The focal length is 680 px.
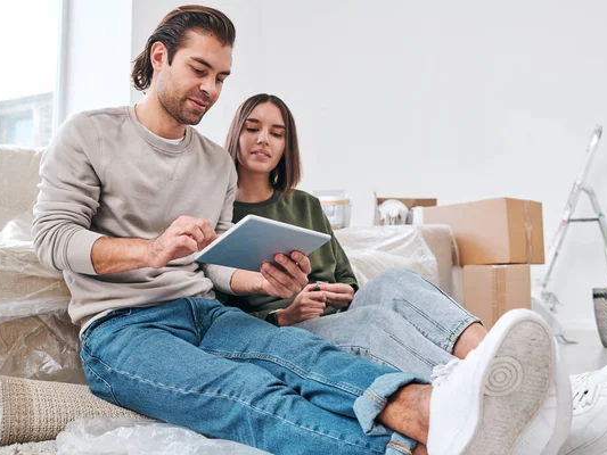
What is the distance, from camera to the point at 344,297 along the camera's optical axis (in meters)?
1.39

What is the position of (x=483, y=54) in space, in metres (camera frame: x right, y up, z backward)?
(1.03, 1.00, -3.90)

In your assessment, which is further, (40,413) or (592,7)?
(592,7)

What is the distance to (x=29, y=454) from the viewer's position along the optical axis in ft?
3.25

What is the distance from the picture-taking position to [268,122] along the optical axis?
1.57 metres

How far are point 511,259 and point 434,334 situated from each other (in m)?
1.42

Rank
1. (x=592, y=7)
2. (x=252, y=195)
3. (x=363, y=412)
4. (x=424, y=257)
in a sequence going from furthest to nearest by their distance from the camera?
(x=592, y=7), (x=424, y=257), (x=252, y=195), (x=363, y=412)

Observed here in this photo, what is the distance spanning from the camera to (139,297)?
1161 mm

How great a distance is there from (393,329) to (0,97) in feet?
7.71

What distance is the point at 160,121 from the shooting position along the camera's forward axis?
1280 mm

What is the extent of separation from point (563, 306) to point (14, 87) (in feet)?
9.59

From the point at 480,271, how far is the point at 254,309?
126 centimetres

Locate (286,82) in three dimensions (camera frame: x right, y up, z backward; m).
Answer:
(-0.11, 0.92, -4.30)

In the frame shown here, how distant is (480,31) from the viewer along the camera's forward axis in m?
3.91

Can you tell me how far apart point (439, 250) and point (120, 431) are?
1.73 metres

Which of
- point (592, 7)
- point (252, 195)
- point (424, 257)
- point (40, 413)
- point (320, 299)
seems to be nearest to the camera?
point (40, 413)

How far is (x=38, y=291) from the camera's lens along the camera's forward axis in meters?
1.27

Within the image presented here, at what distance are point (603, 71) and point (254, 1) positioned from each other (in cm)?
202

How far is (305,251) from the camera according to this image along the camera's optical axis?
1171 millimetres

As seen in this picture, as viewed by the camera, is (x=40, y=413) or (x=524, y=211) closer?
(x=40, y=413)

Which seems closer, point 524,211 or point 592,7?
point 524,211

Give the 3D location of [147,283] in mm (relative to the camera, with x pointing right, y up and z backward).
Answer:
(-270, -98, -1181)

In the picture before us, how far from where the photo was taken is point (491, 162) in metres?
3.83
